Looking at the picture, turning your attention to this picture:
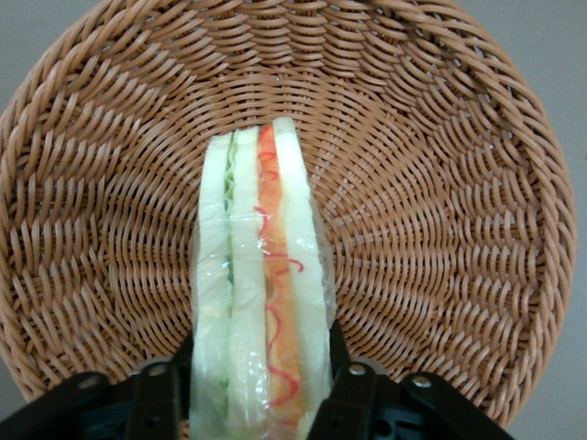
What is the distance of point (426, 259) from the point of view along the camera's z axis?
0.22m

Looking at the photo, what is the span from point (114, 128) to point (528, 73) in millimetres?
245

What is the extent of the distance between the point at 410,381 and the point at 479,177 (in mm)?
131

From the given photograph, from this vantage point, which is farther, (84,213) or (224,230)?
(84,213)

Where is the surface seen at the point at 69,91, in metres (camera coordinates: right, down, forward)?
(-0.107, -0.063, 0.167)

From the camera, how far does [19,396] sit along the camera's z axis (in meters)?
0.24

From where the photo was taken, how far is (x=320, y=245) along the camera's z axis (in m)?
0.14

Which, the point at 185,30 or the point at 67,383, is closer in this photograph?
the point at 67,383

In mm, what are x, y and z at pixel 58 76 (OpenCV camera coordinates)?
(-107, -67, 159)

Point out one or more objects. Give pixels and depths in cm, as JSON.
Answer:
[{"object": "sandwich", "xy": [261, 267], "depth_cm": 13.6}]

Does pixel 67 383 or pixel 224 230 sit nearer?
pixel 67 383

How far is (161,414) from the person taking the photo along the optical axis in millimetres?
88

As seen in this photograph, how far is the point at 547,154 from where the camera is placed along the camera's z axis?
6.65 inches

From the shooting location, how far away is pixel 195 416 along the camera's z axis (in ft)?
0.40

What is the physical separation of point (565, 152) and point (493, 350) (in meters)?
0.13

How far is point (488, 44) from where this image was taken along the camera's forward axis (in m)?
0.16

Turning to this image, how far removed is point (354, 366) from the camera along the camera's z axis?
117 mm

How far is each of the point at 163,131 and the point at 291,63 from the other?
0.271ft
